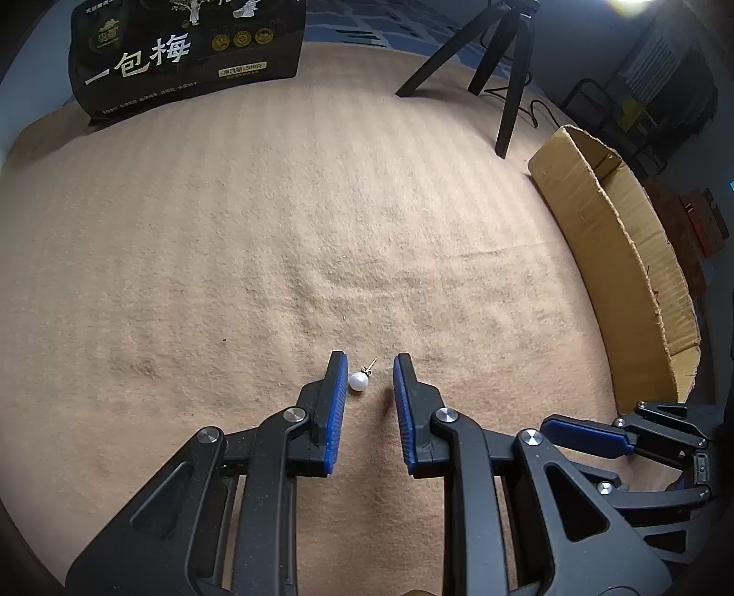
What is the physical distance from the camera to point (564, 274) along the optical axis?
18.8 centimetres

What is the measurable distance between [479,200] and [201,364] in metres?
0.210

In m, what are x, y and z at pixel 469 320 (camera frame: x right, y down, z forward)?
(0.058, 0.018, 0.154)

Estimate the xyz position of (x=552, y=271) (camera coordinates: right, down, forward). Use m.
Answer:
(0.143, -0.014, 0.186)

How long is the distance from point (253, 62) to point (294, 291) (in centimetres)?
23.0

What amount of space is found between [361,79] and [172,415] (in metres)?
0.325

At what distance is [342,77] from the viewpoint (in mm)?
234

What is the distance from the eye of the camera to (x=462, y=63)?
1.198 feet

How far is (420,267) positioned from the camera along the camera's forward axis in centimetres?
16.0

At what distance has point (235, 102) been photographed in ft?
0.619

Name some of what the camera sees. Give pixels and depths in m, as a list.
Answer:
- pearl stud earring [359, 382]: 0.125 m
- tan blanket [230, 275]: 0.134 m

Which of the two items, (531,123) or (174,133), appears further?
(531,123)

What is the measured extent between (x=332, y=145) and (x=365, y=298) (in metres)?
0.119

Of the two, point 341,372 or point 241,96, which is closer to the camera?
point 341,372

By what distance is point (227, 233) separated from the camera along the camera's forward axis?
0.142m

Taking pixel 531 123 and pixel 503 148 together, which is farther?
pixel 531 123

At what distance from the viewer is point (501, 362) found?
147mm

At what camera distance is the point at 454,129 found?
0.232 meters
